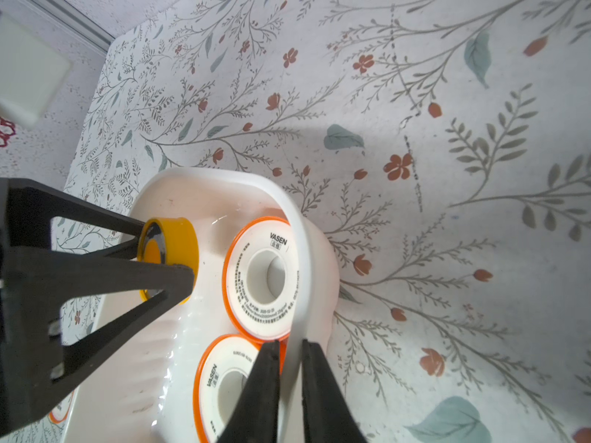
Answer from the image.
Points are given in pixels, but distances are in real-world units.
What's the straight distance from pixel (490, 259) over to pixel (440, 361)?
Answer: 5.3 cm.
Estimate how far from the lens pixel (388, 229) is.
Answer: 15.1 cm.
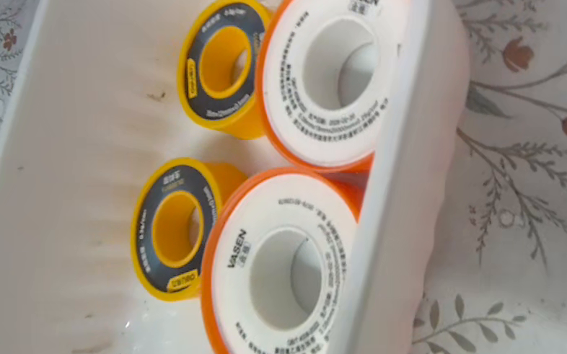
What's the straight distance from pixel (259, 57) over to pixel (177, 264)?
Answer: 8.6 cm.
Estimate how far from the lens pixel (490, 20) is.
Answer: 16.1 cm.
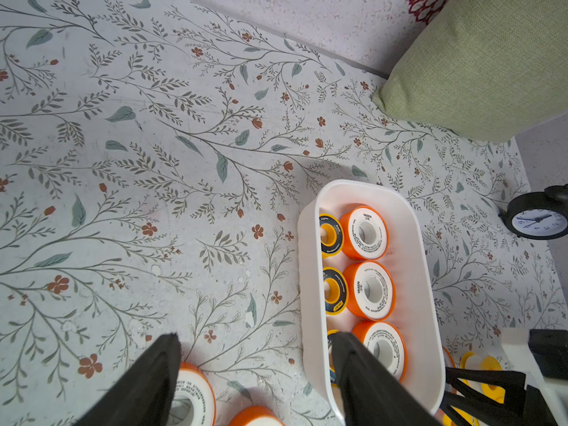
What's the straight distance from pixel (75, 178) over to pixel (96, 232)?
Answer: 5.8 cm.
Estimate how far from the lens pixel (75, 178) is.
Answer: 22.7 cm.
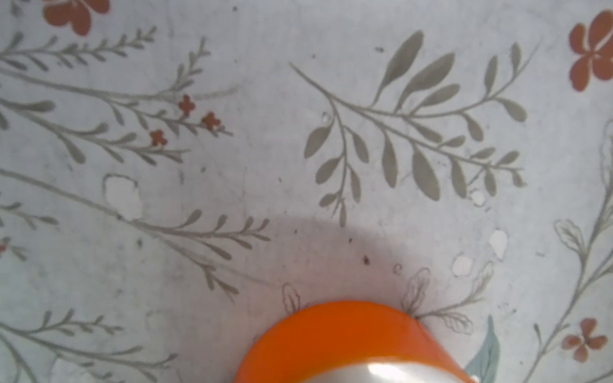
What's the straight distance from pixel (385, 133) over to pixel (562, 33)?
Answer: 4.8 cm.
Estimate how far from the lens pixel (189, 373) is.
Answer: 8.8 cm.
